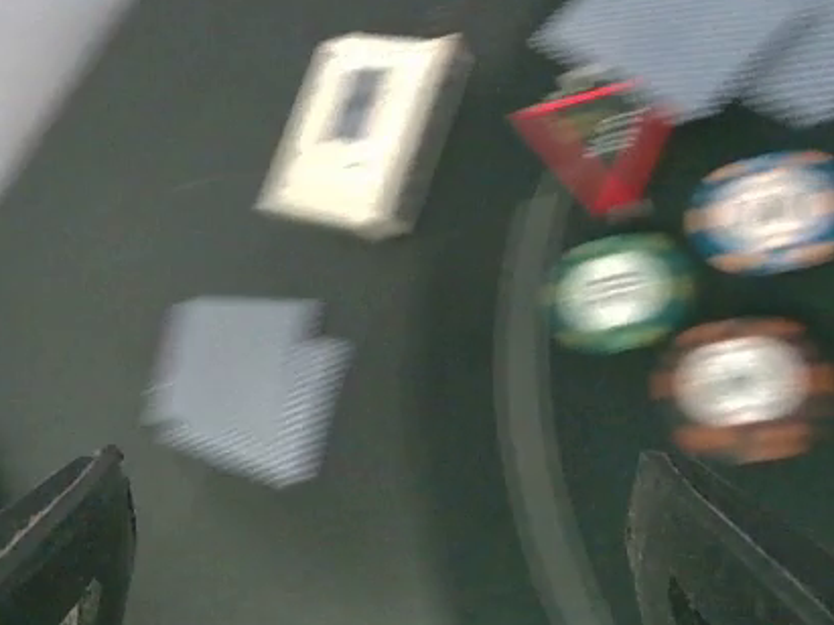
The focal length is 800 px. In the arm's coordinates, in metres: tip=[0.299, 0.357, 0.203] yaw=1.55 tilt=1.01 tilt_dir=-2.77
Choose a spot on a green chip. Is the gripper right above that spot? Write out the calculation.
Green chip: at (621, 289)
Spot straight below the gripper: (711, 557)
Offset right in the image: about -0.011 m
Offset up in the image: about 0.085 m
Image right, in the arm's axes = (cos(yaw), sin(yaw)) = (cos(1.55), sin(1.55)) = (0.021, 1.000)
Image up, in the arm's axes = (-sin(yaw), cos(yaw)) = (-1.000, 0.021)
Move = offset right * image right + offset up * image up = -0.011 * (0.021, 1.000) + 0.085 * (-1.000, 0.021) = (-0.085, -0.009) m
Goal = tip + move = (0.299, 0.357) + (-0.085, -0.009) = (0.214, 0.348) m
Distance to move = sqrt((-0.085)^2 + (-0.009)^2) = 0.085 m
Lined up (within 0.02 m)? 0.085 >= 0.02, so no
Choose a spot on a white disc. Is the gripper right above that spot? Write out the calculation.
White disc: at (743, 380)
Spot straight below the gripper: (711, 557)
Offset right in the image: about 0.022 m
Offset up in the image: about 0.049 m
Image right, in the arm's axes = (cos(yaw), sin(yaw)) = (cos(1.55), sin(1.55)) = (0.021, 1.000)
Image up, in the arm's axes = (-sin(yaw), cos(yaw)) = (-1.000, 0.021)
Move = offset right * image right + offset up * image up = 0.022 * (0.021, 1.000) + 0.049 * (-1.000, 0.021) = (-0.049, 0.023) m
Goal = tip + move = (0.299, 0.357) + (-0.049, 0.023) = (0.250, 0.380) m
Distance to move = sqrt((-0.049)^2 + 0.023^2) = 0.054 m
Lined up (within 0.02 m)? 0.054 >= 0.02, so no
